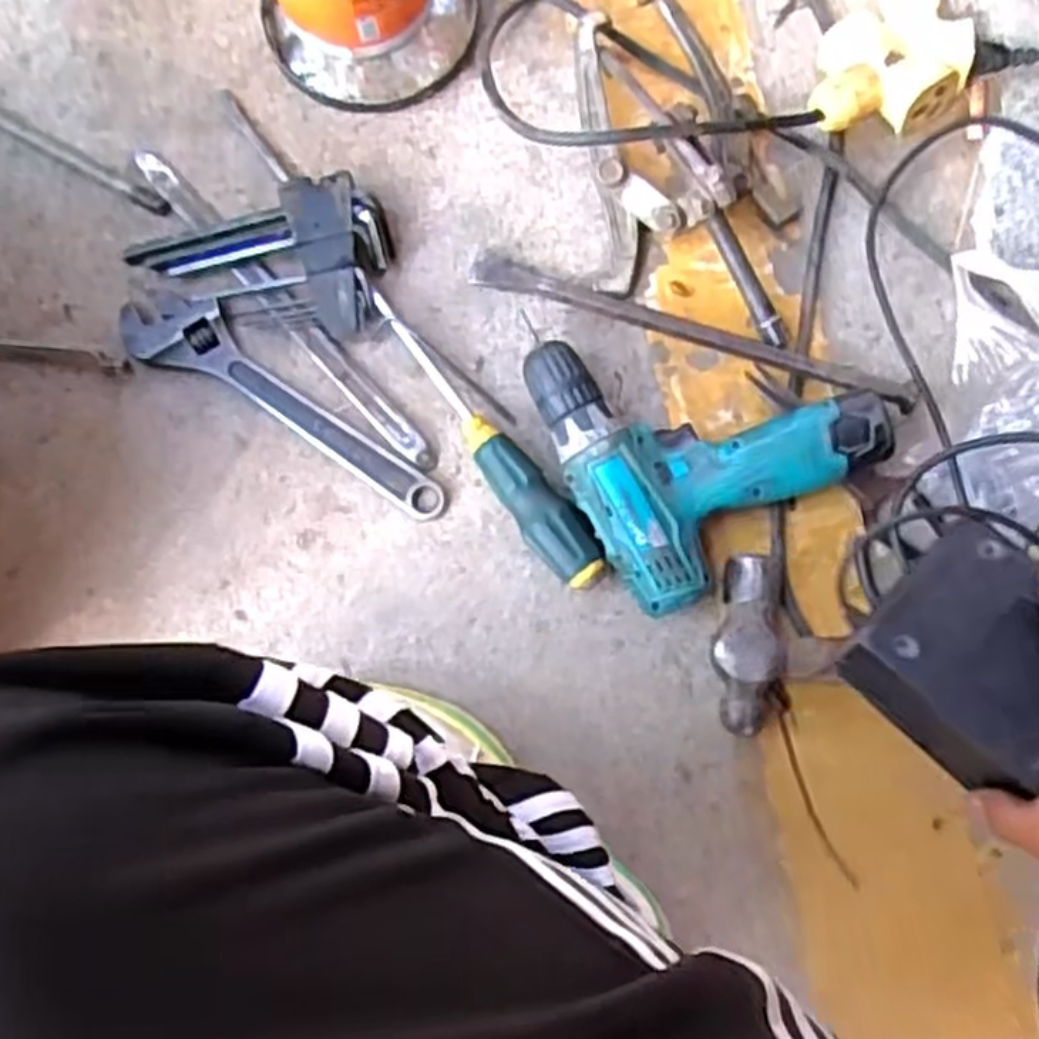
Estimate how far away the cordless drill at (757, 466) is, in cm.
65.2
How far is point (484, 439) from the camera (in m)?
0.645
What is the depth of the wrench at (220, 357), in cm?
66.9
